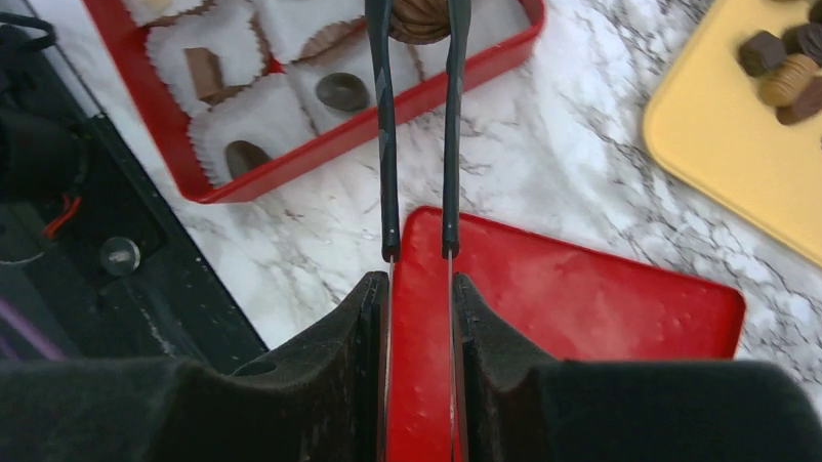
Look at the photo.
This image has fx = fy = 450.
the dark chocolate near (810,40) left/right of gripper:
right
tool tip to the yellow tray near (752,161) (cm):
28
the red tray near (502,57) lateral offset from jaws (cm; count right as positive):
5
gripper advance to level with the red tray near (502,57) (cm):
17
